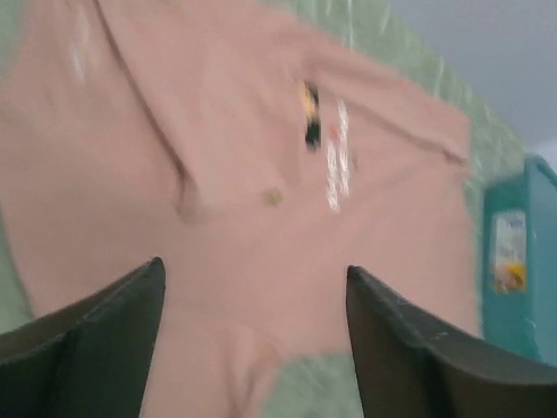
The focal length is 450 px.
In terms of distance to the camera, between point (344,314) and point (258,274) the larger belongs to point (344,314).
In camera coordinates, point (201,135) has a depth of 39.9 centimetres.
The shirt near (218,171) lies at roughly 40.4 centimetres from the camera.
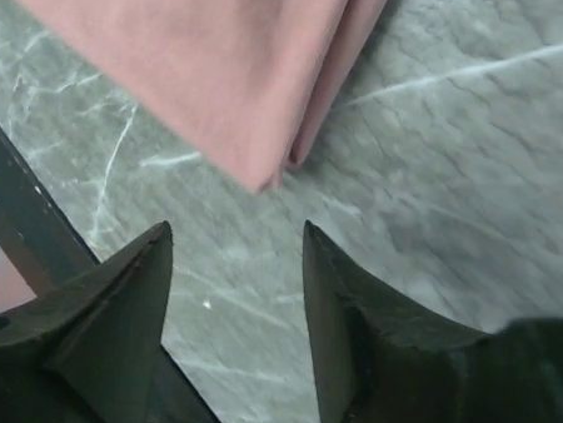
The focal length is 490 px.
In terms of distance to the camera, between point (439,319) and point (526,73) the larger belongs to point (526,73).
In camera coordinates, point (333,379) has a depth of 9.4 centimetres.
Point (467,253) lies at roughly 16.6 centimetres from the camera.
